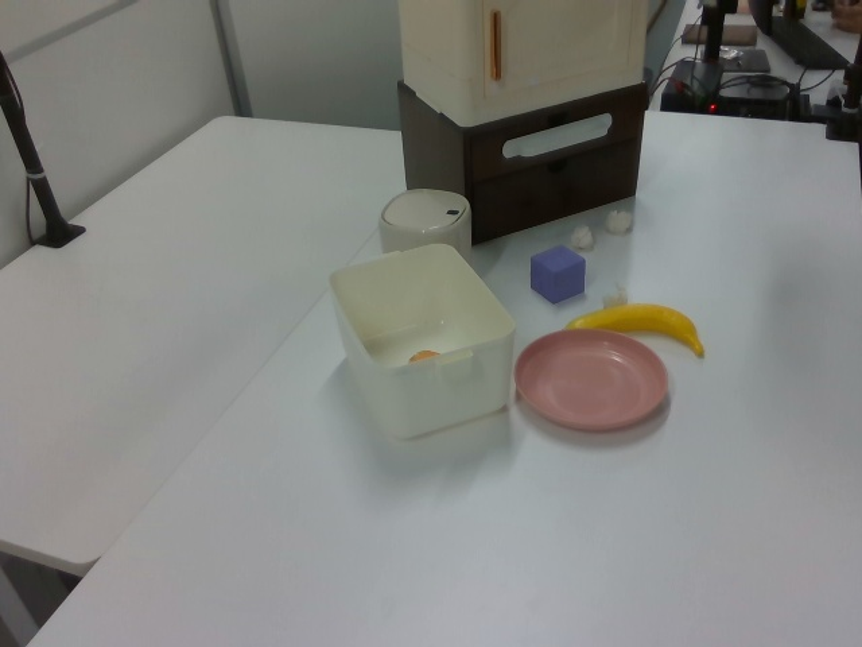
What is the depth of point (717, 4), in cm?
104.2
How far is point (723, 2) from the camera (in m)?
1.123
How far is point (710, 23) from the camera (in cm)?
105.7
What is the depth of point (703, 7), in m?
1.046
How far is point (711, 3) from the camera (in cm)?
103.9
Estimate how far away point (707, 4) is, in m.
1.042
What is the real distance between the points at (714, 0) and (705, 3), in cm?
1.2
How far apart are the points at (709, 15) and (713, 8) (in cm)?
1.0
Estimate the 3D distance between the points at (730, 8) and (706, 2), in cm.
10.3
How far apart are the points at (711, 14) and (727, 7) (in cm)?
10.0
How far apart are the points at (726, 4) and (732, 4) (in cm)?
0.7
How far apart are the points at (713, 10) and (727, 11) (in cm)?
10.2
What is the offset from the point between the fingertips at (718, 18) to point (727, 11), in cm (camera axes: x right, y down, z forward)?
2.4, -2.1, 3.1
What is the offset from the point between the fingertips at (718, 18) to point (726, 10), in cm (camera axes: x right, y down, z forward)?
2.2, -2.2, 3.1
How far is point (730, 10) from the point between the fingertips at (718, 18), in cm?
4.4
